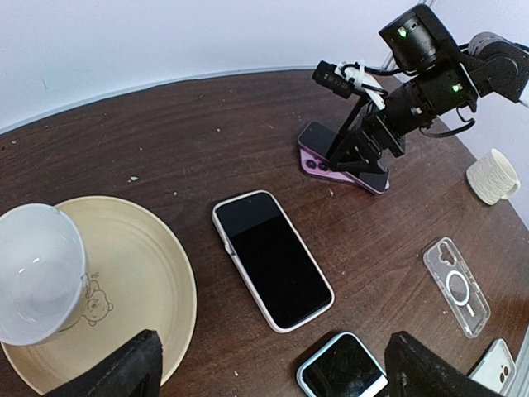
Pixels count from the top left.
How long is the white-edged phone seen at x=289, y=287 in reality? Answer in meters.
0.152 m
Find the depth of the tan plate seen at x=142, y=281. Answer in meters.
0.236 m
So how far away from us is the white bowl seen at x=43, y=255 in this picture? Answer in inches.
7.5 in
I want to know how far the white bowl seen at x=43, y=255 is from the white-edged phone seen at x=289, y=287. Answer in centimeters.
23.9 cm
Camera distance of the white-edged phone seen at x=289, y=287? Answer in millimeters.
268 mm
